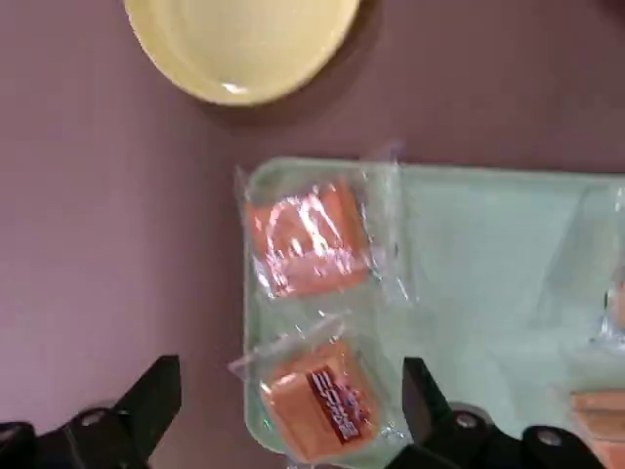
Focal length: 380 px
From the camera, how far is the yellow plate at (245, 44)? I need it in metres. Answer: About 0.288 m.
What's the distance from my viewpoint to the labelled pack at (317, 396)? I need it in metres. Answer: About 0.278 m.
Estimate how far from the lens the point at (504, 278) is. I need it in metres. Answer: About 0.281 m.
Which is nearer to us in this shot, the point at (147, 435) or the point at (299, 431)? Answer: The point at (147, 435).
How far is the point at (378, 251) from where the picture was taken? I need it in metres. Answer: About 0.298 m.
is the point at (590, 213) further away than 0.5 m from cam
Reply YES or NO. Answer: NO.
